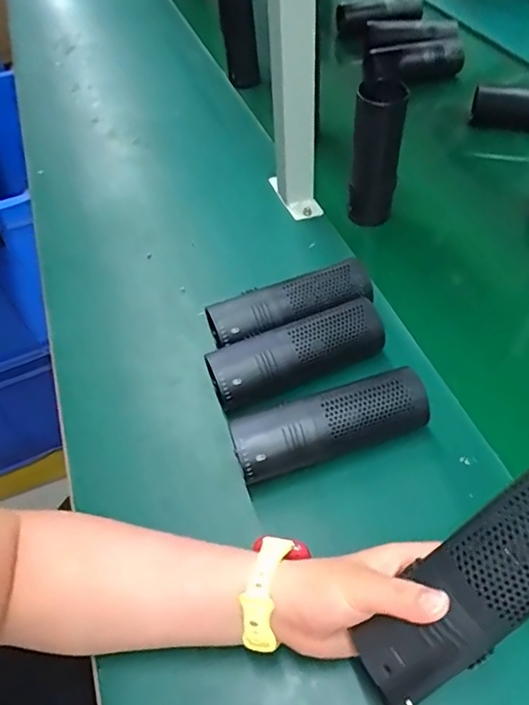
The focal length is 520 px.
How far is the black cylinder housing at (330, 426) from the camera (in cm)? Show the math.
Edges: (234, 453), (426, 393)
Physical span ≈ 16.5 cm
Span in pixels = √((426 − 234)² + (453 − 393)²) = 201 px
Distance = focal length × physical span / span in pixels = 520 × 16.5 / 201 = 42.7 cm
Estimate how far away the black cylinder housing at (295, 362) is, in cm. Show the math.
Edges: (214, 386), (383, 323)
Physical span ≈ 16.5 cm
Span in pixels = √((383 − 214)² + (386 − 323)²) = 180 px
Distance = focal length × physical span / span in pixels = 520 × 16.5 / 180 = 47.7 cm
